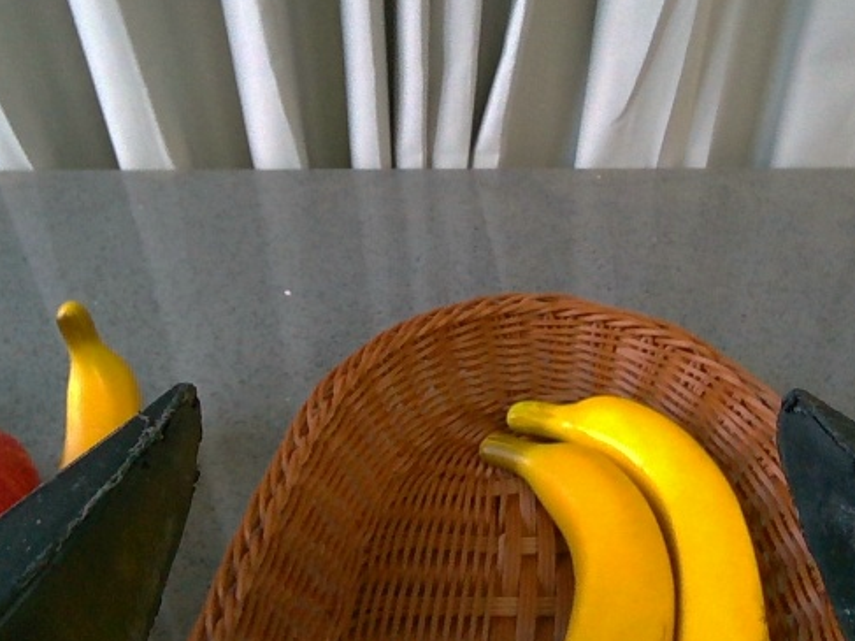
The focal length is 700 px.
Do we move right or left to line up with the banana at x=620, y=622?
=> right
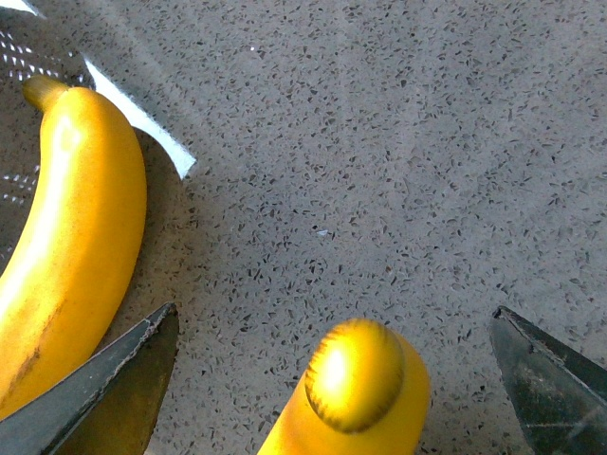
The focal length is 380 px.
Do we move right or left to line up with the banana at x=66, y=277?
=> left
